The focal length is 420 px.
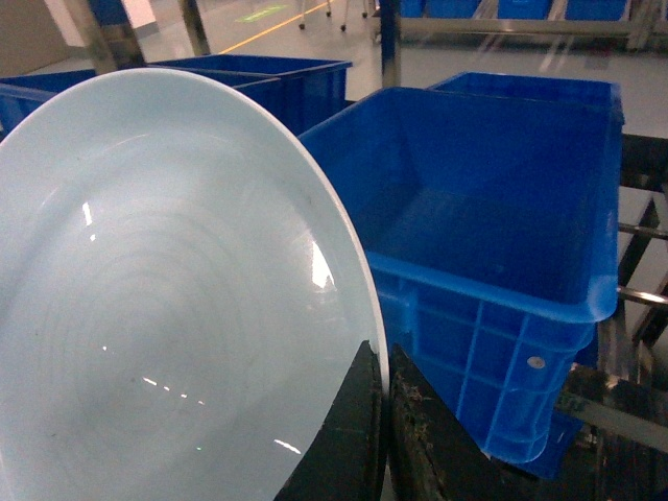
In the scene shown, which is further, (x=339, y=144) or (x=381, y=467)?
(x=339, y=144)

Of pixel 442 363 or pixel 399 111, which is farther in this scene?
pixel 399 111

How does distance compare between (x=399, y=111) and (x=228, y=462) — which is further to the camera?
(x=399, y=111)

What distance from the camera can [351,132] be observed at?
59.1 cm

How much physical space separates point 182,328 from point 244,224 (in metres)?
0.039

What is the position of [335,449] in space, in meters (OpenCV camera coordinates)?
(-0.001, 0.030, 0.066)

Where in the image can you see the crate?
[501,239]

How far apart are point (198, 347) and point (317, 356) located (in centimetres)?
4.1

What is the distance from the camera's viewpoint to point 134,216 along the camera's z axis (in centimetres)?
14.0

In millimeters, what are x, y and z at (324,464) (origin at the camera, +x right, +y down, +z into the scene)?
(-3, 31, 64)

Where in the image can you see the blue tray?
(449, 324)

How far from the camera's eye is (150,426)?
0.131m

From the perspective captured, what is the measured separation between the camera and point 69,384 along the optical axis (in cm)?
14.1

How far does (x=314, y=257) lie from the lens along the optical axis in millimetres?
112

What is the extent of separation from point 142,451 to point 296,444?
5.6cm

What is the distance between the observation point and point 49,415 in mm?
139

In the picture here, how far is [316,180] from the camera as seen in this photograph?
97 millimetres

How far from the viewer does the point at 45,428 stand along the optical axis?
138 millimetres

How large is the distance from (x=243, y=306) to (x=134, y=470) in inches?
2.46
